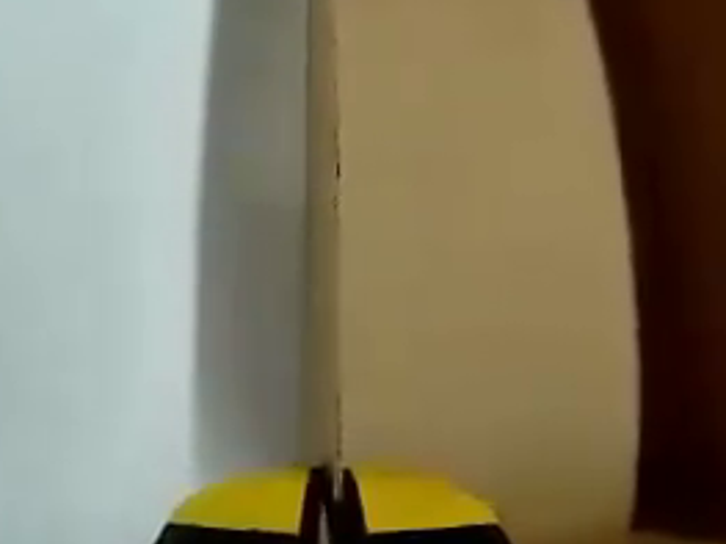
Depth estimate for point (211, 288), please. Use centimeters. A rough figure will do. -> About 18 cm
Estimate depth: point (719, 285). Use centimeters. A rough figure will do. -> About 18 cm
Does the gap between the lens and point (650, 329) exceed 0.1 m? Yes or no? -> Yes
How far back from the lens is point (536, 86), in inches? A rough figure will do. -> About 8 in
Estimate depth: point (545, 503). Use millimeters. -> About 194 mm
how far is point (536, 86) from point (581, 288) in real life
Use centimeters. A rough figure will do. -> About 8 cm
